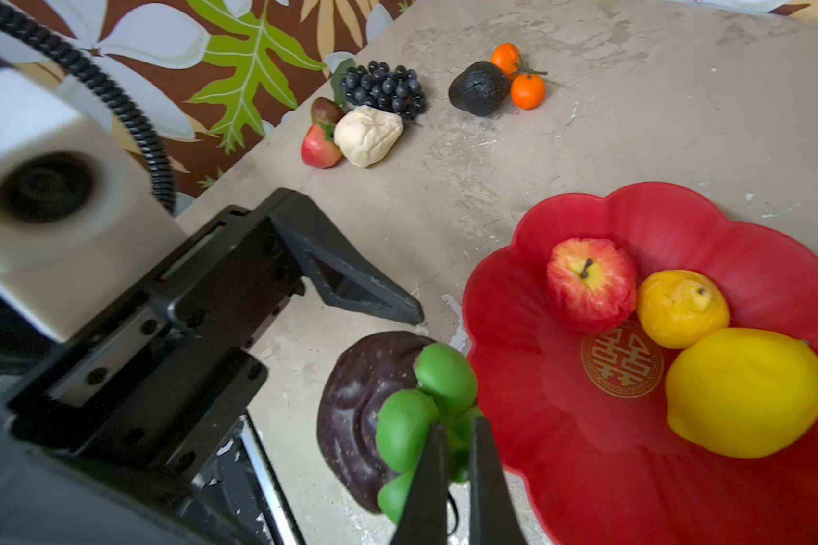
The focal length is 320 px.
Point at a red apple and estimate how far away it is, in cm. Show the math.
Location: (591, 270)
Edges: (591, 239), (591, 332)
Size in the image = 332 - 239 = 93 px
Real size ≈ 6.5 cm
Distance = focal length * real size / size in the image = 320 * 6.5 / 93 = 22.4 cm
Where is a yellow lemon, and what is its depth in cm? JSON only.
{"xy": [745, 382], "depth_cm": 18.6}
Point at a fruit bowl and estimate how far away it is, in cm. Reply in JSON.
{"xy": [620, 482], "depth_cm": 22.1}
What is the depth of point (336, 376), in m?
0.119
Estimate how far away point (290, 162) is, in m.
0.515
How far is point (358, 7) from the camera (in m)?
0.614
